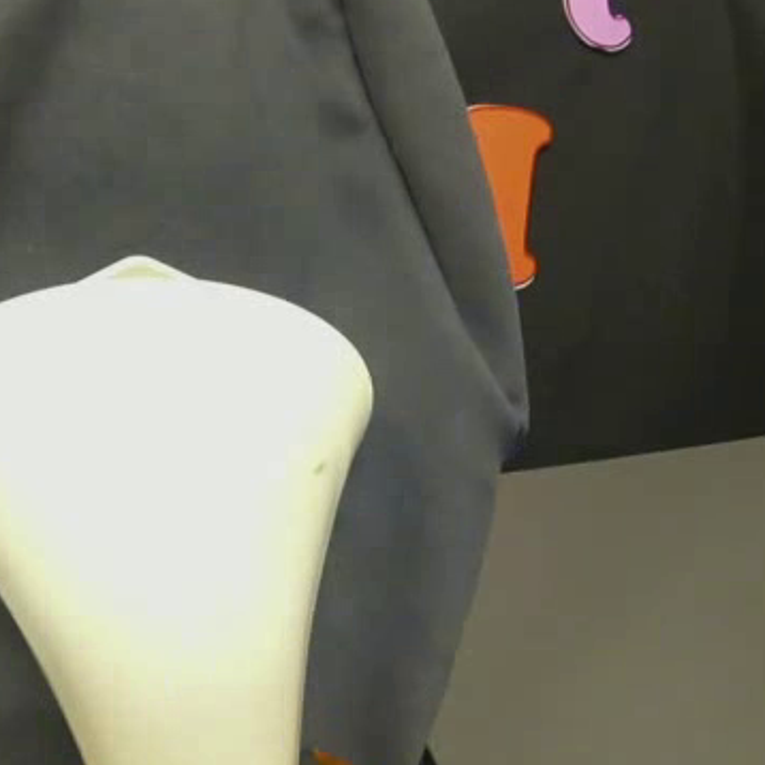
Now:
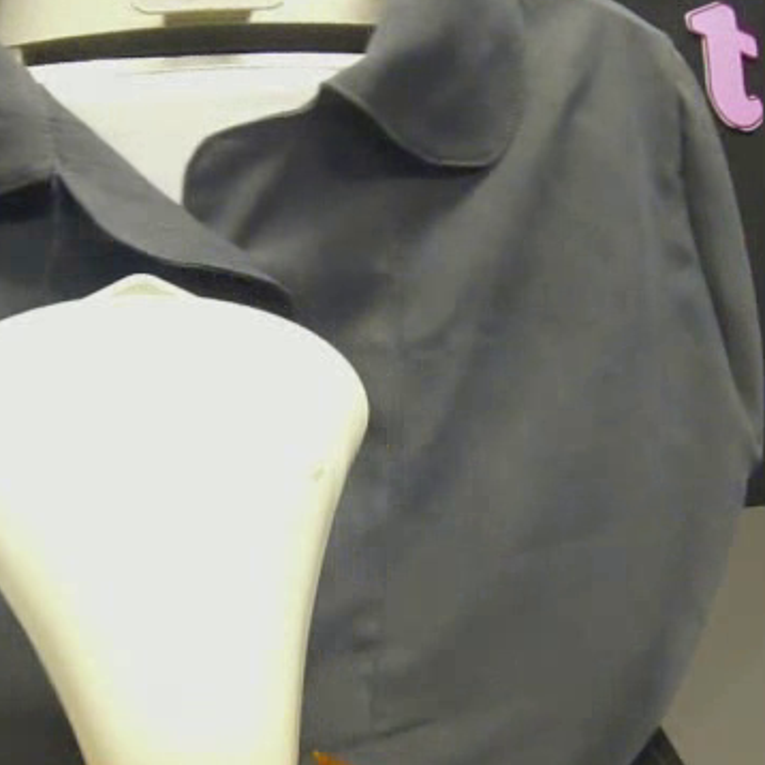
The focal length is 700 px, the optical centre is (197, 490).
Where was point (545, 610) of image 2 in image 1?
hidden
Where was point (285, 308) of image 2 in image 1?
out of view
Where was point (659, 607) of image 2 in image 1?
[354, 645]
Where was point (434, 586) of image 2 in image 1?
out of view
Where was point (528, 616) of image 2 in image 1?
hidden
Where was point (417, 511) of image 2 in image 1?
out of view
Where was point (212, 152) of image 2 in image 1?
out of view
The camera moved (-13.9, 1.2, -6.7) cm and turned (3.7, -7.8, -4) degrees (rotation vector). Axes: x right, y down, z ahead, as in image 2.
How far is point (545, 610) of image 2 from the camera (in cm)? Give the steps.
Match in image 1: hidden, so can't triangulate
Depth by eye ≈ 27.1 cm
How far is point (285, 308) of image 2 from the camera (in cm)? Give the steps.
Match in image 1: out of view, so can't triangulate
Depth by eye ≈ 21.4 cm
